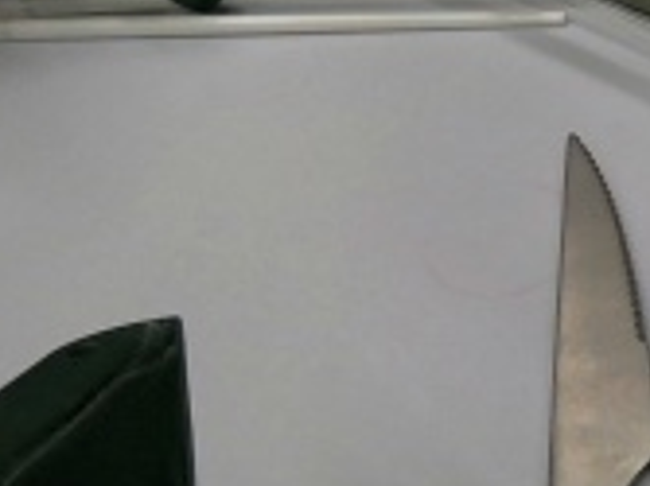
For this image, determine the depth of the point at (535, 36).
259 mm
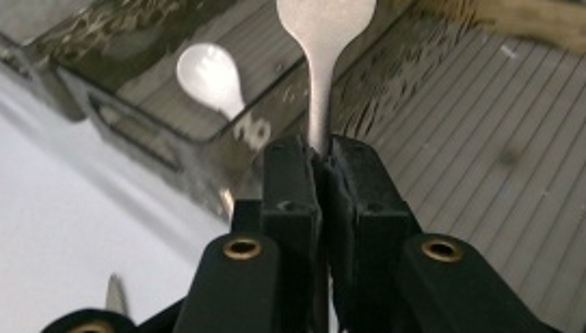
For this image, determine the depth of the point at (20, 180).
326 mm
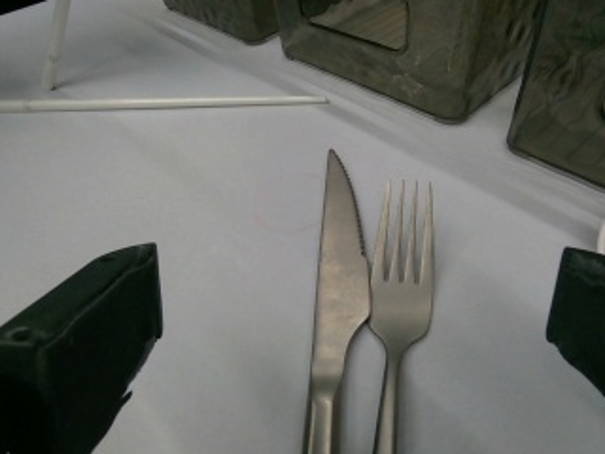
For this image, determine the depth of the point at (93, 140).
258 mm
